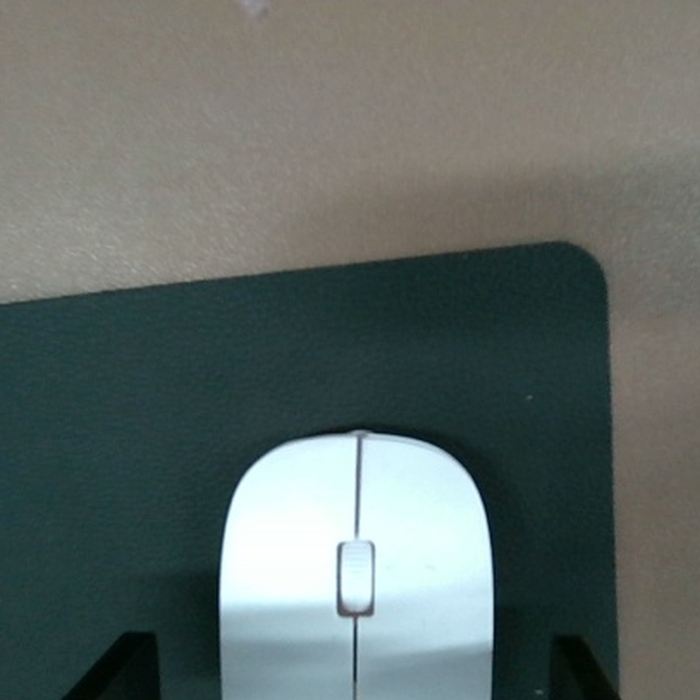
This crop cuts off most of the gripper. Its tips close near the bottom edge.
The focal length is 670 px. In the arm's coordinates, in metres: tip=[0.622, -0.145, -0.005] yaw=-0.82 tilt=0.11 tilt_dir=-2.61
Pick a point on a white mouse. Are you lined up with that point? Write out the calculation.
White mouse: pixel (358, 638)
Where the gripper would land: (354, 672)
Gap right in the picture ≈ 0.003 m
Gap up in the picture ≈ 0.023 m
Picture right, in the arm's axes = (cos(yaw), sin(yaw)) = (cos(-0.82), sin(-0.82)) = (0.682, -0.731)
Picture up, in the arm's axes = (-sin(yaw), cos(yaw)) = (0.731, 0.682)
Move = gap right * picture right + gap up * picture up = 0.003 * (0.682, -0.731) + 0.023 * (0.731, 0.682) = (0.019, 0.013) m
Target = tip + move = (0.622, -0.145) + (0.019, 0.013) = (0.641, -0.132) m
Distance to move = sqrt(0.019^2 + 0.013^2) = 0.023 m
Lined up (within 0.02 m)? 0.023 >= 0.02, so no
